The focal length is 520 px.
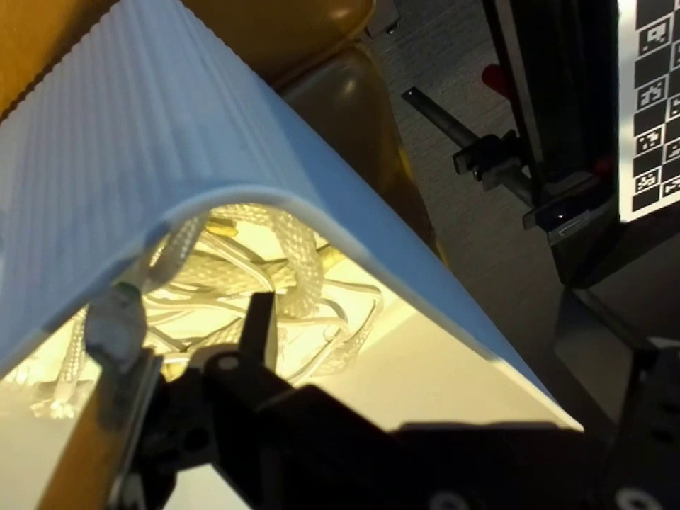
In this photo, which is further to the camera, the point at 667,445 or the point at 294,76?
the point at 294,76

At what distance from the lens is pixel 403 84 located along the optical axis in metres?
1.174

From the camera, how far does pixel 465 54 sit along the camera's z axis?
1181 millimetres

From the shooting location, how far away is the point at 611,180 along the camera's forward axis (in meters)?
0.381

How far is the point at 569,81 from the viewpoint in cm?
35.8

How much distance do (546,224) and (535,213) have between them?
13 millimetres

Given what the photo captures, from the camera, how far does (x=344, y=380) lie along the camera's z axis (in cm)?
47.0

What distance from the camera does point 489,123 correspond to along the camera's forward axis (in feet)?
4.398

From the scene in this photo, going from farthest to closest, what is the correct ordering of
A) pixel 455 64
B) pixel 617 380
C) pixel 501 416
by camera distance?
pixel 455 64
pixel 501 416
pixel 617 380

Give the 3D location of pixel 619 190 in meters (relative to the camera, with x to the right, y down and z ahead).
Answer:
(0.199, -0.046, 0.376)

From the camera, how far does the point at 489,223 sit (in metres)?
1.627

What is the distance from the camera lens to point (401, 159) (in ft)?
1.264

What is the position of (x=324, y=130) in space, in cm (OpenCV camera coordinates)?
(-1.0, -7.7, 31.9)

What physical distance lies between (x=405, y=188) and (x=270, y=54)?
16.3 centimetres

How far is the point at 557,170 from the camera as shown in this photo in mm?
412

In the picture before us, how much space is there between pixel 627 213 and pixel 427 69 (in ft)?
2.829

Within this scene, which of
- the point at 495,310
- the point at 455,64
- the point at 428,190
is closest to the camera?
the point at 455,64

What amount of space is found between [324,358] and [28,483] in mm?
233

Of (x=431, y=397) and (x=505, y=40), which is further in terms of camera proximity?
(x=431, y=397)

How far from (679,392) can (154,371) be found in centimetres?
10.3

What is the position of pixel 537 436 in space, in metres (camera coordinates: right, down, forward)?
(0.036, 0.033, 0.095)

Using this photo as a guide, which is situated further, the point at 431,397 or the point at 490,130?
the point at 490,130

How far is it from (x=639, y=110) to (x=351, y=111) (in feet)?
0.578
